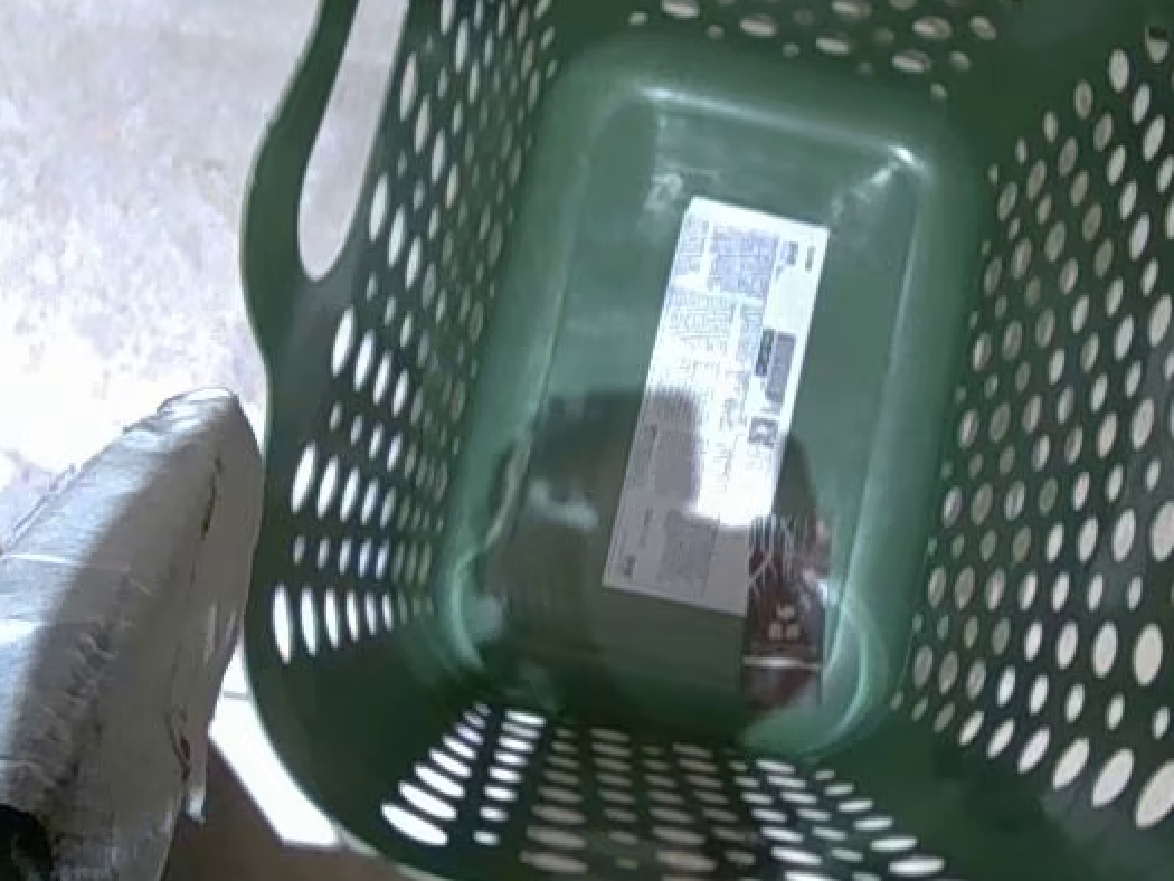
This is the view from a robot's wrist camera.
Q: In camera terms, the target is the white label seen at [727, 334]: what left/right, up/down and forward/back move should the green laundry basket seen at [897, 16] make to get there? Give it in m.
A: left 0.072, down 0.132, forward 0.072
Q: Quick check: is the white label seen at [727, 334] more than 0.11 m wide?
A: No.
